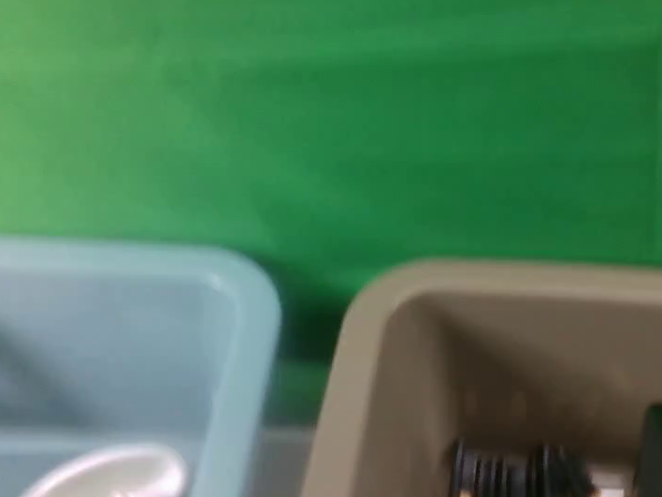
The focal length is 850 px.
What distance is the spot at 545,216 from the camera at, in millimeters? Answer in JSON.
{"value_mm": 257}
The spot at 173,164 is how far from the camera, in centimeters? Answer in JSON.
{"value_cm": 26.6}
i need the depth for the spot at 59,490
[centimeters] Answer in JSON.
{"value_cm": 30.7}
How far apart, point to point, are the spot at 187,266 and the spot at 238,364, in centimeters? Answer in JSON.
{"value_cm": 4.1}
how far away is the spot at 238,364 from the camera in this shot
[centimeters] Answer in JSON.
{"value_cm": 26.9}
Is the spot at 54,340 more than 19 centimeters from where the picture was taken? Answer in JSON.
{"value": true}
